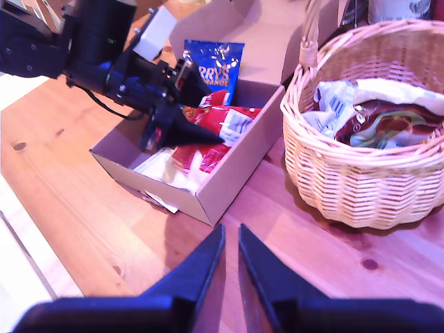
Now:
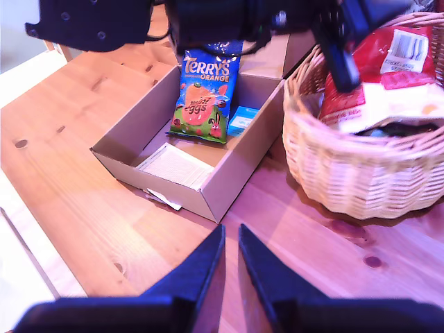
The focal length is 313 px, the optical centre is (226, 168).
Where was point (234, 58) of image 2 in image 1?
[234, 63]
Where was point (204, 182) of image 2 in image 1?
[200, 186]
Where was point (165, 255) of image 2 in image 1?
[163, 258]
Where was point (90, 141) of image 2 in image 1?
[89, 143]
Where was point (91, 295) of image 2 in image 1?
[89, 295]
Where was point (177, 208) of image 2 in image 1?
[173, 211]
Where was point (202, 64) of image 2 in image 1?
[202, 68]
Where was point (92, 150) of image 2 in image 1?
[91, 151]
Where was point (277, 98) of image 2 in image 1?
[275, 103]
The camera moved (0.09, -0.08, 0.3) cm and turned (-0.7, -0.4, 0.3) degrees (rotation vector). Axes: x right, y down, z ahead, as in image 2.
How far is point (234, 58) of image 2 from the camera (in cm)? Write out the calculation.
Match in image 1: (234, 63)
Lens distortion: small
With the camera's turn undone = (234, 63) rotated by (0.7, 0.4, -0.3) degrees = (236, 59)
Shift in x = 236 − 234 = 2 px, too small to triangulate
Depth ≈ 45.8 cm
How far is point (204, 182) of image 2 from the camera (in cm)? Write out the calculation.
Match in image 1: (200, 186)
Lens distortion: small
With the camera's turn undone = (200, 186) rotated by (0.7, 0.4, -0.3) degrees = (202, 182)
Shift in x = 202 − 204 = -2 px, too small to triangulate
Depth ≈ 31.8 cm
